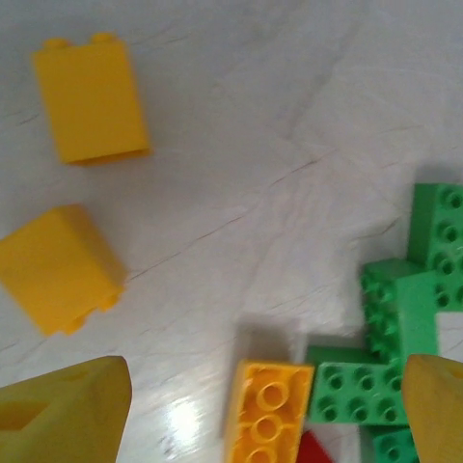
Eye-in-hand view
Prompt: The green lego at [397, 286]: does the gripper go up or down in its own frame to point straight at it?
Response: down

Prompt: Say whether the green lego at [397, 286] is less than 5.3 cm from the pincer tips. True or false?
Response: false

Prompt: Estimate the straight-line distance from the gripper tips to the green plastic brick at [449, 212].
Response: 13.5 cm

